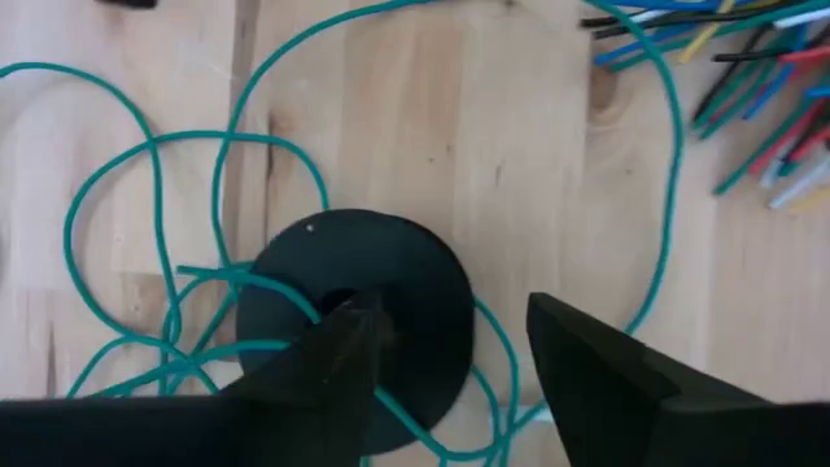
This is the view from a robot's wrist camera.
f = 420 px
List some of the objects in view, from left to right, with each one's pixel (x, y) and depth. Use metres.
green wire: [175, 366], 0.156 m
black disc: [331, 256], 0.135 m
blue wire: [671, 31], 0.138 m
black wire: [673, 18], 0.135 m
yellow wire: [707, 33], 0.130 m
blue wire: [786, 71], 0.127 m

